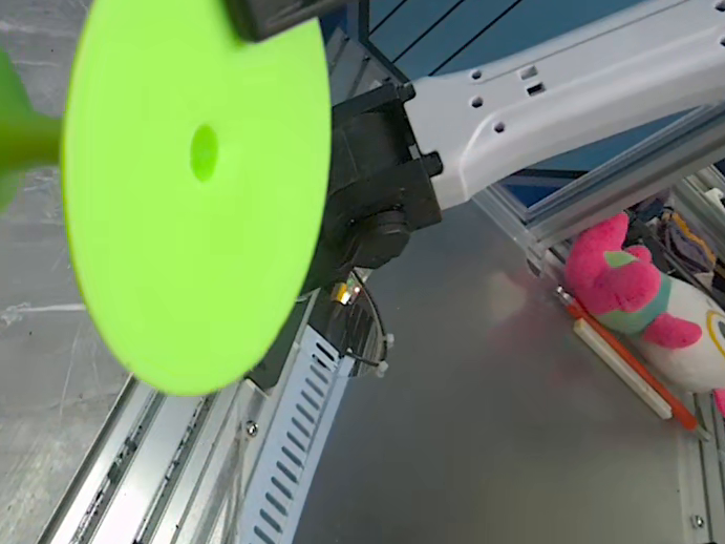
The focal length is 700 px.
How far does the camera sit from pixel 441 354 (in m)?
0.64

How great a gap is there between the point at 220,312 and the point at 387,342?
461 millimetres

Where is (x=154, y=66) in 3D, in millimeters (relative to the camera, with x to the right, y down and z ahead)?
(-31, -29, 100)

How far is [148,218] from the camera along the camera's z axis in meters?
0.10

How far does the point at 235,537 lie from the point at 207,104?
13.83 inches

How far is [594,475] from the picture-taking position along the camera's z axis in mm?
717

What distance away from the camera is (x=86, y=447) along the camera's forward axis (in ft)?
1.22

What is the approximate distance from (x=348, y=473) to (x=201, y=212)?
415mm

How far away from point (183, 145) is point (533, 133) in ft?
1.12

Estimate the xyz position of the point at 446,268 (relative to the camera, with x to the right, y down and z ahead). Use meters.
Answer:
(0.067, -0.006, 0.697)

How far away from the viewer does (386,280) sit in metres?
0.62

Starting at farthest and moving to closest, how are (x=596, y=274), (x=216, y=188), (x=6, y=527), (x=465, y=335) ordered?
(x=596, y=274)
(x=465, y=335)
(x=6, y=527)
(x=216, y=188)

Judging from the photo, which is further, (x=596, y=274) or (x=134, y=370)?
(x=596, y=274)

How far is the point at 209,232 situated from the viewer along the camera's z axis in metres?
0.12

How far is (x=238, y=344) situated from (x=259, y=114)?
0.04 metres

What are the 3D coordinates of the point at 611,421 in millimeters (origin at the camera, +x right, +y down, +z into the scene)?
(216, 127, 780)

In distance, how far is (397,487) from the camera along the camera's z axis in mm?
534

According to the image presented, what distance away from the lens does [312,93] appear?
0.14 m

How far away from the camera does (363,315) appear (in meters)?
0.58

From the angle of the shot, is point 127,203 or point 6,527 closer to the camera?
point 127,203

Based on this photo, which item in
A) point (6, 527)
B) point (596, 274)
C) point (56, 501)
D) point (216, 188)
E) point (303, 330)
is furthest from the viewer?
point (596, 274)

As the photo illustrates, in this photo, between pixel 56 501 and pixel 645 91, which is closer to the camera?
pixel 56 501

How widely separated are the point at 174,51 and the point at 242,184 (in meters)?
0.03
